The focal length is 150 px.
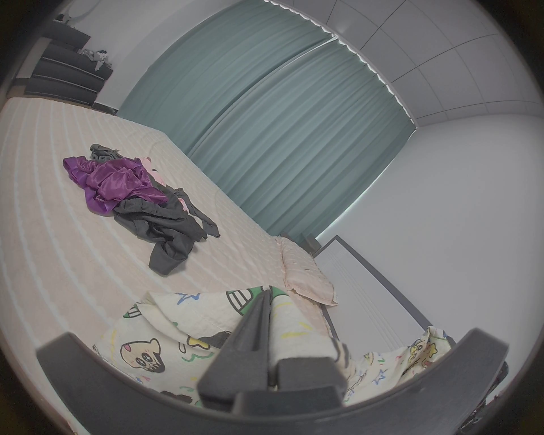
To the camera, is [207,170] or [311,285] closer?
[311,285]

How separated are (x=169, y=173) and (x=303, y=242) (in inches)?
57.25

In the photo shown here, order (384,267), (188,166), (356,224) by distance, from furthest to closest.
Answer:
(356,224) → (188,166) → (384,267)

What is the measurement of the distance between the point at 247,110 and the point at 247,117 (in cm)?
8.3

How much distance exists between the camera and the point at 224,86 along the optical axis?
1250 mm

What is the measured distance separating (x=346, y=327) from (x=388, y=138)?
2.095 metres

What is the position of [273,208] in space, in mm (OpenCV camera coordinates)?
(19, -97, 1636)

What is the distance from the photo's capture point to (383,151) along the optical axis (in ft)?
4.816

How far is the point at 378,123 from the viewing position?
1.375 m

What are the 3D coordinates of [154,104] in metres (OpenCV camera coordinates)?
(-1.471, -1.421, 1.245)

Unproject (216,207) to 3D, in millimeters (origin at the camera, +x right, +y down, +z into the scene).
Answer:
(-348, -66, 891)

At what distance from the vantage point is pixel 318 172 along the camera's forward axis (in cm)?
153.7

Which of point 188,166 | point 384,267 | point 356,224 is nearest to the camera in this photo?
point 384,267

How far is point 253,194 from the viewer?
158.3cm

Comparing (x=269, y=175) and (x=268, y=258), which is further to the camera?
(x=269, y=175)

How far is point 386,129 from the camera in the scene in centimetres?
139.1

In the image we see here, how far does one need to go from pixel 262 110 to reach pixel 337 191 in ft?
4.013

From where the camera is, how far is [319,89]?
1281mm

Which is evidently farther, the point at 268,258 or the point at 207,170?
the point at 207,170

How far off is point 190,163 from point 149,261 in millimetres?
1048

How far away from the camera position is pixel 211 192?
3.300 feet

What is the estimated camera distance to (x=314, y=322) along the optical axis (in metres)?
0.679

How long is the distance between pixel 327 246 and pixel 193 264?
1268 millimetres
